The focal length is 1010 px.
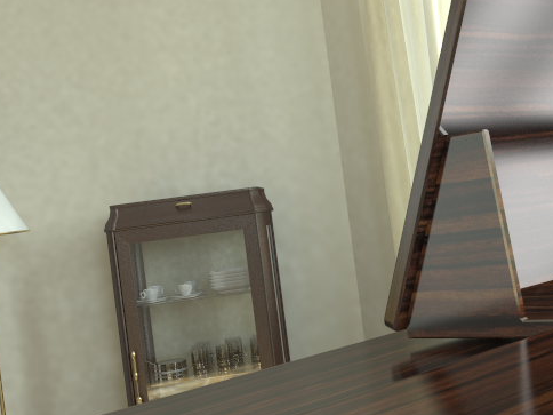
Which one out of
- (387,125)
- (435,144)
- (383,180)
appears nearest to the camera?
(435,144)

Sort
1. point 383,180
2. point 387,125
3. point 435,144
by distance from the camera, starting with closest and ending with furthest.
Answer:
point 435,144 → point 387,125 → point 383,180

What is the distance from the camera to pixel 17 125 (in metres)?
4.80

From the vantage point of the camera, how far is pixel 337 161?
4.71 m

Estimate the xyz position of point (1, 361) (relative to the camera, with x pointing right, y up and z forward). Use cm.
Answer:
(-124, -70, 480)

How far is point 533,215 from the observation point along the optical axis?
849mm

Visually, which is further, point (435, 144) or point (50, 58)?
point (50, 58)

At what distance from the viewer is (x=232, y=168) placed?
4.74 metres

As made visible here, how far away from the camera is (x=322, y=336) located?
4715 millimetres

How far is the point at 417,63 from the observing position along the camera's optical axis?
4.02 m

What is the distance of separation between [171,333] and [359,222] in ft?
3.35

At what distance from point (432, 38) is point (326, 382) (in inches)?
133

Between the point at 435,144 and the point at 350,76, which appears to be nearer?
the point at 435,144

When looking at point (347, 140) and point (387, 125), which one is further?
point (347, 140)

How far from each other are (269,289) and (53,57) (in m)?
1.55

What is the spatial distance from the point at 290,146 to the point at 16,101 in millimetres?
1273

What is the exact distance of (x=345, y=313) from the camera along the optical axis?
4709mm

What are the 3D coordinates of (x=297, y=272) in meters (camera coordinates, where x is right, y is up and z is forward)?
(0.10, -0.30, 4.72)

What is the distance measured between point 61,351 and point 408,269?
4218 millimetres

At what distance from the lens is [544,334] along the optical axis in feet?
1.75

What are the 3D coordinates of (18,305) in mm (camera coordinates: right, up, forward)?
(-1167, -447, 4797)

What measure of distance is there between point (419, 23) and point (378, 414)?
3.76 metres

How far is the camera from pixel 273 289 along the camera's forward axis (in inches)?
166
